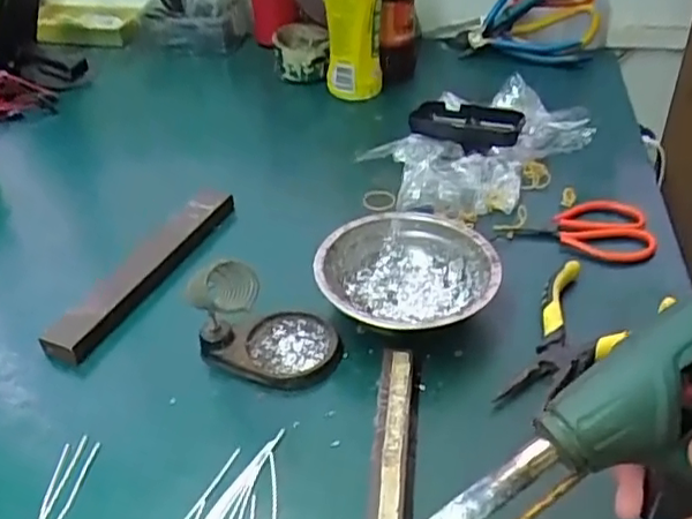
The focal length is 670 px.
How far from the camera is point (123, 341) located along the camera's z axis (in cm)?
47.2

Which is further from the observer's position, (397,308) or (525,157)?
(525,157)

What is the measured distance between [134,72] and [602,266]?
0.593 metres

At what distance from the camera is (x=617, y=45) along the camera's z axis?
0.676m

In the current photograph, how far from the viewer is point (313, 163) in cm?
70.3

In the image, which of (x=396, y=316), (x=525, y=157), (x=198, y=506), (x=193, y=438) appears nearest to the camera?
(x=198, y=506)

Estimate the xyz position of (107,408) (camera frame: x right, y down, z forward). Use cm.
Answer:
(-15.2, 9.5, 42.4)

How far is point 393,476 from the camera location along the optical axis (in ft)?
1.182

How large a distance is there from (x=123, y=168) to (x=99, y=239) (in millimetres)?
120

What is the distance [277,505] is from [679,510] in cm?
20.0

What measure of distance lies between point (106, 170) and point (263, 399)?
543 mm

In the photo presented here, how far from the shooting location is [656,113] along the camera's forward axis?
2.646 ft

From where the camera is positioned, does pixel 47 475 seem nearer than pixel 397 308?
Yes

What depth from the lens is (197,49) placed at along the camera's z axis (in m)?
0.792

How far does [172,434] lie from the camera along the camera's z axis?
1.353 ft

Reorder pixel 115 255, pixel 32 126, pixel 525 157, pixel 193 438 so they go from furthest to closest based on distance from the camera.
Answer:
pixel 115 255 → pixel 32 126 → pixel 525 157 → pixel 193 438

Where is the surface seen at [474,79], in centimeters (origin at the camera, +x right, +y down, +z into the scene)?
(13.1, -18.3, 67.5)

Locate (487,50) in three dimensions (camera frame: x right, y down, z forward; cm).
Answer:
(14.2, -21.0, 66.7)

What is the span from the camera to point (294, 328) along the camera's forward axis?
465mm

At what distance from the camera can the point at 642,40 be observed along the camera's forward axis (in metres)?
0.698

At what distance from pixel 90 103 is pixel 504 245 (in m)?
0.551

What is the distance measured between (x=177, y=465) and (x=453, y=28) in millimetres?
489

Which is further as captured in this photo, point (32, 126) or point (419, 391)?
point (32, 126)
